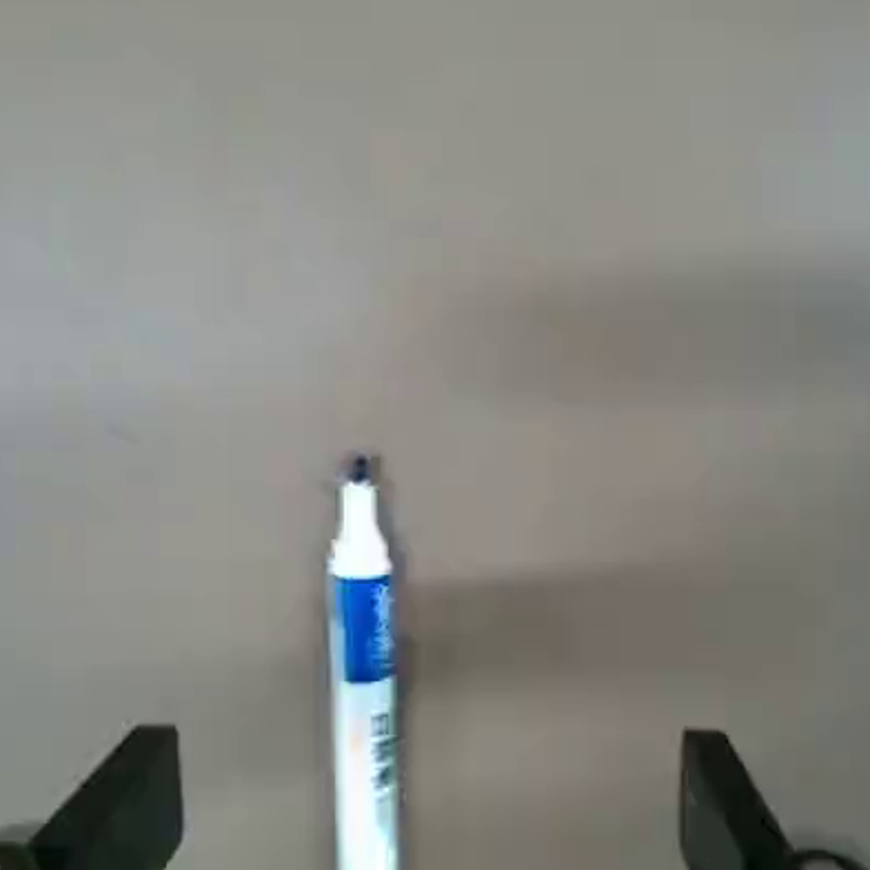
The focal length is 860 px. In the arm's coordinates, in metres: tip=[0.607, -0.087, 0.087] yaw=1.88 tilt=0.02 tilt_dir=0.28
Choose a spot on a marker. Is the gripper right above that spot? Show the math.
Marker: pixel (365, 740)
Spot straight below the gripper: (456, 599)
Gap right in the picture ≈ -0.025 m
Gap up in the picture ≈ -0.036 m
Picture right, in the arm's axes = (cos(yaw), sin(yaw)) = (cos(1.88), sin(1.88)) = (-0.304, 0.953)
Picture up, in the arm's axes = (-sin(yaw), cos(yaw)) = (-0.953, -0.304)
Move = gap right × picture right + gap up × picture up = -0.025 × (-0.304, 0.953) + (-0.036) × (-0.953, -0.304) = (0.042, -0.013) m
Goal = tip + move = (0.607, -0.087) + (0.042, -0.013) = (0.649, -0.100) m
Length of the move = √(0.042² + (-0.013)²) = 0.044 m
Lined up (within 0.02 m)? 0.044 ≥ 0.02, so no
